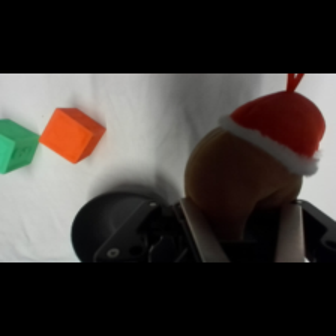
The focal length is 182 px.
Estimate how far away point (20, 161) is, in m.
0.276
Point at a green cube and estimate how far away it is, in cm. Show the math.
Location: (17, 146)
Edges: (19, 125), (19, 167)
Span in pixels = 167 - 125 = 42 px
Physical span ≈ 6.4 cm
Depth = focal length * physical span / span in pixels = 182 * 6.4 / 42 = 27.7 cm
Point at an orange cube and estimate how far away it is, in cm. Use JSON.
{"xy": [72, 135], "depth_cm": 24.0}
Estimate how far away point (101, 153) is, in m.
0.297
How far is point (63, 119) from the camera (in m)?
0.233
